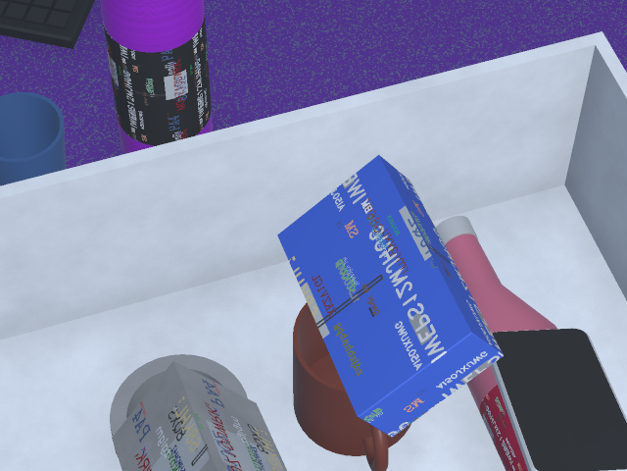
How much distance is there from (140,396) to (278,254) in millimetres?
159

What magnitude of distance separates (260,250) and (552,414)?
28.8 centimetres

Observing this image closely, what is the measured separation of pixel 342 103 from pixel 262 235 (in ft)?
0.458

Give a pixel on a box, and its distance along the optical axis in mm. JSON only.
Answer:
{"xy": [387, 297], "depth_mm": 1048}

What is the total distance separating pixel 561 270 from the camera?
4.122 ft

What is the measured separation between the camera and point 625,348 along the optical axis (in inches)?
47.86

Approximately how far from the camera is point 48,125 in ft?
4.052

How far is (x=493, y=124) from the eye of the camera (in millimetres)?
1205

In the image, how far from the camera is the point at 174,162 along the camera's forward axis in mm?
1116

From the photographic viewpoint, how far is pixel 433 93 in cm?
115.1

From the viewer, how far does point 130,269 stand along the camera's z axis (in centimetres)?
120.0

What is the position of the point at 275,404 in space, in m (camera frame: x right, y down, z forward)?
(-0.028, 0.124, 1.186)

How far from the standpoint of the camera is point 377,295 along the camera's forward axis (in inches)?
41.46

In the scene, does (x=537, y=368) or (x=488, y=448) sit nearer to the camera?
(x=537, y=368)

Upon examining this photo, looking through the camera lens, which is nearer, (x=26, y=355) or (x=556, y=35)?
(x=26, y=355)

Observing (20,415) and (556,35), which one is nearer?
(20,415)

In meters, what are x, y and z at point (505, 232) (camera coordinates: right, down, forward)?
(0.151, -0.003, 1.277)

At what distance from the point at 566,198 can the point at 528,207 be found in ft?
0.107
